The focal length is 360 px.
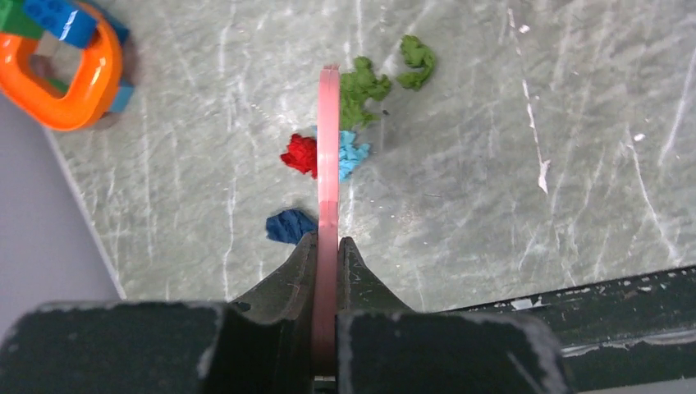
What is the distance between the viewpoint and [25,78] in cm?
35.5

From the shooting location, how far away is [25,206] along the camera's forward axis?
394 mm

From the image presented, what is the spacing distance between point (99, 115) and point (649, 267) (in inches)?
22.55

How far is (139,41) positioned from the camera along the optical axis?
1.204ft

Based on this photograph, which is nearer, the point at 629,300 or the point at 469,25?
the point at 469,25

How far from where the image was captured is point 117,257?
43.5 cm

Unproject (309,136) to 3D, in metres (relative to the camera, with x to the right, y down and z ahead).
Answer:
(-0.038, -0.064, 0.363)

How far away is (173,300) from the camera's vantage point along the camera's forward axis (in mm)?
437

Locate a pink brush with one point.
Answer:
(328, 139)

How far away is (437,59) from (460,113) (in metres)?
0.054

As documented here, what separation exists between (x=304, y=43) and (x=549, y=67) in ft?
0.746

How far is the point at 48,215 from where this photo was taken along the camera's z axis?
415mm

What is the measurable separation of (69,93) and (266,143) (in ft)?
0.659

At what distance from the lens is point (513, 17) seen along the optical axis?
31.0 cm

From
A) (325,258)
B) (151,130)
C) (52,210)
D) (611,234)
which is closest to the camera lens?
(325,258)

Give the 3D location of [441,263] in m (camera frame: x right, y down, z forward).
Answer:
(0.099, 0.067, 0.372)

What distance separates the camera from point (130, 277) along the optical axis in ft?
1.441

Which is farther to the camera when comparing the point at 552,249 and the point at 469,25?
the point at 552,249
